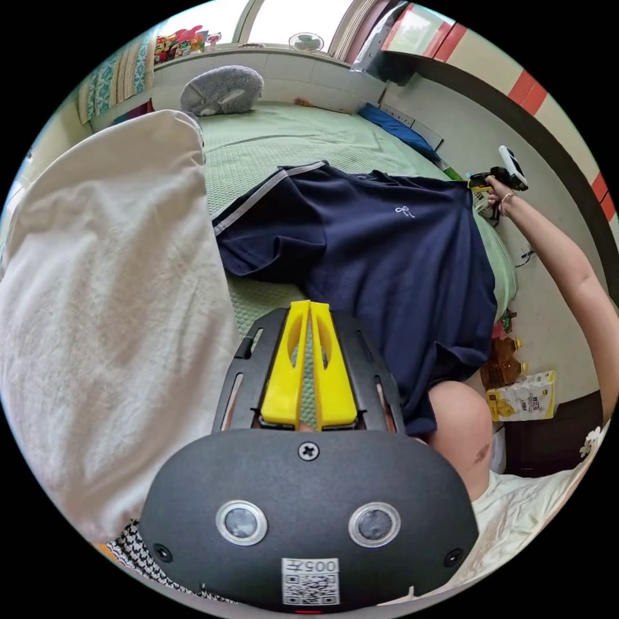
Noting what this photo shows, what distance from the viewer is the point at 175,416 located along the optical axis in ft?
0.316

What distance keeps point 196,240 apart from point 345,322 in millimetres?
131

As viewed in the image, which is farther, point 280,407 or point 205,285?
point 205,285

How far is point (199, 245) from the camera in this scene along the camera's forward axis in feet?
0.407

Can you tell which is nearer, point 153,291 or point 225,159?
point 153,291

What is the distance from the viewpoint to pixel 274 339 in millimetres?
92

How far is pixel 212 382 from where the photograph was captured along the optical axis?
0.401 ft

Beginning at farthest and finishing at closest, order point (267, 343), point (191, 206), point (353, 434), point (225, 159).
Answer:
point (225, 159)
point (191, 206)
point (267, 343)
point (353, 434)

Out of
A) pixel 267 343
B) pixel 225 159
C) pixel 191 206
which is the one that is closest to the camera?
pixel 267 343

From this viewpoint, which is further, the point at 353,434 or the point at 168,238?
the point at 168,238

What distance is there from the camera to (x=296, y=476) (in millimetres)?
40

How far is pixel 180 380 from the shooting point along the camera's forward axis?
0.104 metres

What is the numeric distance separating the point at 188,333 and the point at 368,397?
0.123 m

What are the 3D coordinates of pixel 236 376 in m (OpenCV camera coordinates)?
(-0.034, 0.028, 0.074)

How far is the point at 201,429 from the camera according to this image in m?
0.108

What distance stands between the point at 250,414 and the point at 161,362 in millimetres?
87

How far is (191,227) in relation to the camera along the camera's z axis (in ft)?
0.392

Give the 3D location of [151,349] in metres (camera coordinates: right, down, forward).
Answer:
(-0.109, 0.024, 0.093)

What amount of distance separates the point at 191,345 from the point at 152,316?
0.116 feet

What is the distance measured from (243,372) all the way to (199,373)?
69mm

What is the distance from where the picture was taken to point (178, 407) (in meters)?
0.100

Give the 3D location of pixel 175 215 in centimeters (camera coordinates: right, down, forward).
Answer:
(-10.9, -8.0, 10.8)
